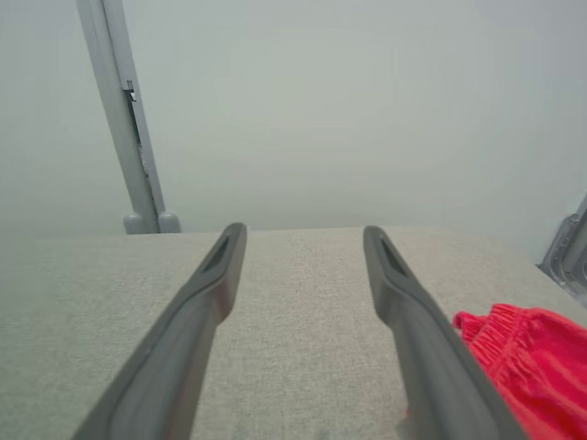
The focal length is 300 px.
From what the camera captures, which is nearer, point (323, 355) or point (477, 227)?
point (323, 355)

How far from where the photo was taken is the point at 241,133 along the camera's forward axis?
560 millimetres

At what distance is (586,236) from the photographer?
0.659m

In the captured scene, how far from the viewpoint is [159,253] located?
32.9 centimetres

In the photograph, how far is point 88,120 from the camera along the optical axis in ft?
1.736

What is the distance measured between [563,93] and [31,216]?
1.093 m

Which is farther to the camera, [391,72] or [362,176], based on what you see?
[362,176]

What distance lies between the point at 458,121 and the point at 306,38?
0.332 metres

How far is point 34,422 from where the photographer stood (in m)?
0.176

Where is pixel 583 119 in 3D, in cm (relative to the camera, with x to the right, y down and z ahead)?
(60.6, -21.1, 57.4)

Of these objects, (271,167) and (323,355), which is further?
(271,167)

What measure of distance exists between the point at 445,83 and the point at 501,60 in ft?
0.355

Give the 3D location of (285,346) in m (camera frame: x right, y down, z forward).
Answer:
(-0.006, 0.094, 0.224)

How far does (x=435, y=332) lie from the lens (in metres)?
0.068

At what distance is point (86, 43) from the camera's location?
47.5 centimetres

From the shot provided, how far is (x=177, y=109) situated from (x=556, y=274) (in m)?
0.970

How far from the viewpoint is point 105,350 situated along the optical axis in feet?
0.719

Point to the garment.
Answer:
(559, 366)
